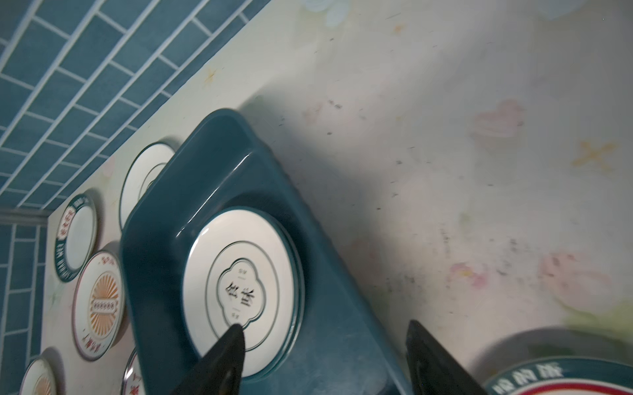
In this image, the depth of the teal-lettered plate at (561, 376) is roughly 15.1 centimeters.
I need to move sideways to line up with the teal-lettered plate at (561, 376), and the move is 16.5 centimeters right.
In the wrist view, the vertical jog that puts the tool tip in line with the teal-lettered plate at (561, 376) is 7.7 centimeters down.
